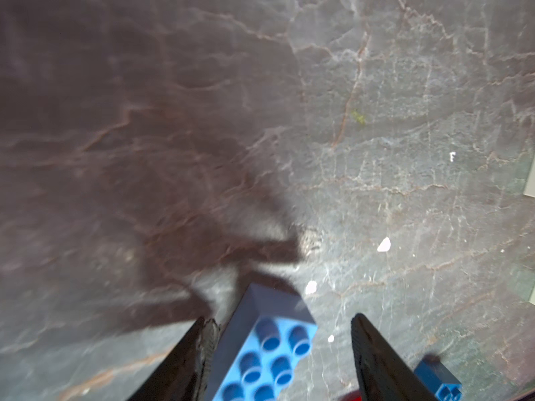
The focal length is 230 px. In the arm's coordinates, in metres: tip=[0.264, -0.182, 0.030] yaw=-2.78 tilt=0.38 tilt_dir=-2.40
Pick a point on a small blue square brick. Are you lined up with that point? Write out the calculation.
Small blue square brick: at (269, 333)
Spot straight below the gripper: (282, 327)
Gap right in the picture ≈ -0.007 m
Gap up in the picture ≈ 0.002 m
Picture right, in the arm's axes = (cos(yaw), sin(yaw)) = (cos(-2.78), sin(-2.78)) = (-0.935, -0.354)
Picture up, in the arm's axes = (-sin(yaw), cos(yaw)) = (0.354, -0.935)
Move = gap right × picture right + gap up × picture up = -0.007 × (-0.935, -0.354) + 0.002 × (0.354, -0.935) = (0.007, 0.001) m
Target = tip + move = (0.264, -0.182) + (0.007, 0.001) = (0.271, -0.181) m
Length of the move = √(0.007² + 0.001²) = 0.007 m
Lined up (within 0.02 m)? 0.007 < 0.02, so yes
